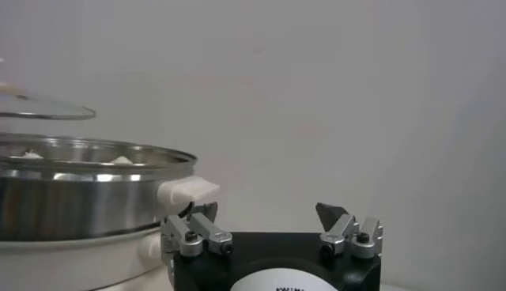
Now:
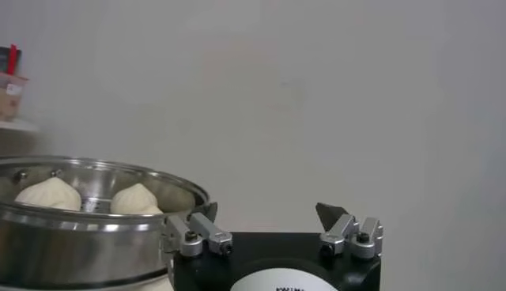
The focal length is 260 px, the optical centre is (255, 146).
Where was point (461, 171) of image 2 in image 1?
[424, 117]
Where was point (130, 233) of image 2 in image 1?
[126, 183]
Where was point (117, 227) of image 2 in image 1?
[111, 177]
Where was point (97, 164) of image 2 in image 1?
[75, 141]
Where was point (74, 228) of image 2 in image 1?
[68, 179]
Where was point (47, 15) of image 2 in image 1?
out of view
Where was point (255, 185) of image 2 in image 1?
[238, 153]
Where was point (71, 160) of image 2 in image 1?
[47, 139]
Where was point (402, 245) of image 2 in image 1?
[379, 191]
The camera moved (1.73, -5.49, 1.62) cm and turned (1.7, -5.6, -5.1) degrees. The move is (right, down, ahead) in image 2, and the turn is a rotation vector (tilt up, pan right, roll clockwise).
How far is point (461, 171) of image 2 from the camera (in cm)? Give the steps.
In image 1: (424, 117)
Lens distortion: small
Without the rotation = (424, 117) rotated by (-1.7, 5.6, 5.1) degrees = (464, 140)
Disparity in y = 140 - 171 = -31 px
Pixels from centre = 140 - 146 = -6 px
Depth = (focal length × move down - pixels from centre × move ahead) / disparity = (260 × (-5.49) - (-6) × 1.62) / (-31) = (-1427.4 - (-9.72)) / (-31) = -1417.68 / (-31) = 45.7 cm
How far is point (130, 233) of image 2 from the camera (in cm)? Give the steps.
In image 1: (126, 183)
Lens distortion: small
Without the rotation = (126, 183) rotated by (-1.7, 5.6, 5.1) degrees = (153, 179)
Disparity in y = 179 - 233 = -54 px
Pixels from centre = 179 - 146 = 33 px
Depth = (focal length × move down - pixels from centre × move ahead) / disparity = (260 × (-5.49) - 33 × 1.62) / (-54) = (-1427.4 - 53.46) / (-54) = -1480.86 / (-54) = 27.4 cm
